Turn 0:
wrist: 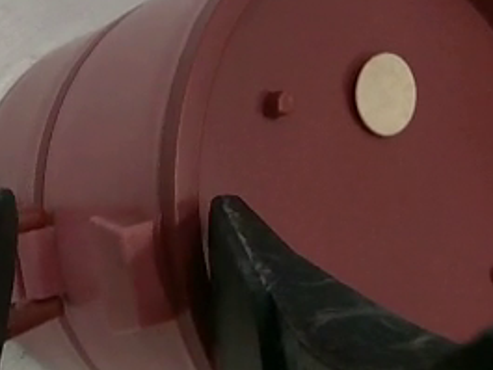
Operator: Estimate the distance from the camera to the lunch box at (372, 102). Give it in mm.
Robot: 187 millimetres
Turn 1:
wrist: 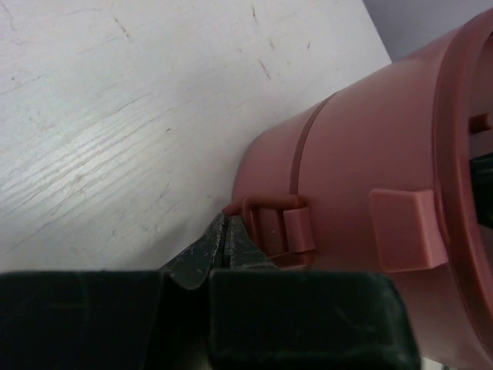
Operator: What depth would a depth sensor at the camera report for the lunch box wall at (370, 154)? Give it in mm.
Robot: 113 millimetres
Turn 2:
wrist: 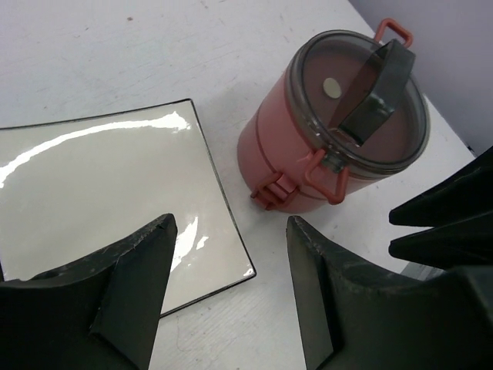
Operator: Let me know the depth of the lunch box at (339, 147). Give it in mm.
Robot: 235 millimetres
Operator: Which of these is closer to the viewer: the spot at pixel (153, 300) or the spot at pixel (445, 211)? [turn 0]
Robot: the spot at pixel (153, 300)
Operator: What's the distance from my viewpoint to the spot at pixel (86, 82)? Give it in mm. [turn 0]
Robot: 181 millimetres
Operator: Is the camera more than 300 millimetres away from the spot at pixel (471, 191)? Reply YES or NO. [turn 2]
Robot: NO
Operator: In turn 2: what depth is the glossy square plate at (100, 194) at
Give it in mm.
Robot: 312 millimetres
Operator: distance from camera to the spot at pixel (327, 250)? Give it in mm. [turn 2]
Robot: 96 millimetres
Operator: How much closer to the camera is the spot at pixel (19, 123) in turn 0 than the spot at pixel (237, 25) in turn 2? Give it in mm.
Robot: 222 millimetres
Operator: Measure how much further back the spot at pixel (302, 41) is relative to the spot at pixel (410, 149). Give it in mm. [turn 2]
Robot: 214 millimetres
